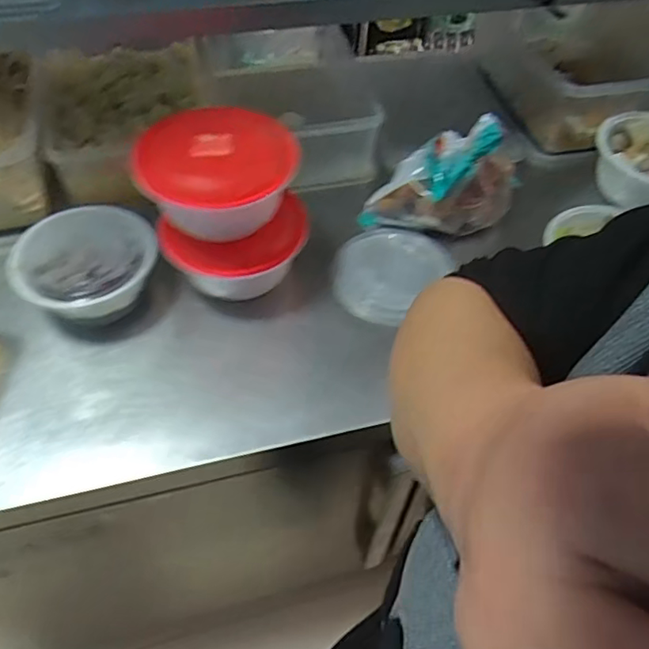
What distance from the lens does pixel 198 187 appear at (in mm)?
643

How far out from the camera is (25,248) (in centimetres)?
72.4

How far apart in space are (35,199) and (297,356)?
17.76 inches

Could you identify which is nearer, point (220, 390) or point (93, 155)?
point (220, 390)

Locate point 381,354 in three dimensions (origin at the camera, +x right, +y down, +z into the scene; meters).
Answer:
(0.072, 0.038, 0.749)

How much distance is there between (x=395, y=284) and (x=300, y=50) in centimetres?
51.3

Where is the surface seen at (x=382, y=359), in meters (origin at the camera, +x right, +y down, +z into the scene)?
(0.073, 0.044, 0.744)

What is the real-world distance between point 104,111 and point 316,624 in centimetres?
114.4

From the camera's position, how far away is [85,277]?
71.1 centimetres

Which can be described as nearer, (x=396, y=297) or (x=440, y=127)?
(x=396, y=297)

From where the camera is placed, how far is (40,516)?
648mm

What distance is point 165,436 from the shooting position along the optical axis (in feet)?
2.186

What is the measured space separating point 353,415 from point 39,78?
0.767 meters

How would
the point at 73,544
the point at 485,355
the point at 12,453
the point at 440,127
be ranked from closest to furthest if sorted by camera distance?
the point at 485,355 → the point at 12,453 → the point at 73,544 → the point at 440,127

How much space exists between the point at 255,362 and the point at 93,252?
0.795ft

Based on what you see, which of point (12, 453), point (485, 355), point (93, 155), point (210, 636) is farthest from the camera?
point (210, 636)

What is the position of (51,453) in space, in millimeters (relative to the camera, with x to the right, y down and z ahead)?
(-302, 142, 655)

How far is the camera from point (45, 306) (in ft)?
2.272

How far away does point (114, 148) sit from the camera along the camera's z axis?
0.880 metres

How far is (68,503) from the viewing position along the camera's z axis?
0.633 metres

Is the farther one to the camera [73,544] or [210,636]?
[210,636]

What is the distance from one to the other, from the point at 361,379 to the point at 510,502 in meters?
0.617

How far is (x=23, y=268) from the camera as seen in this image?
2.335ft
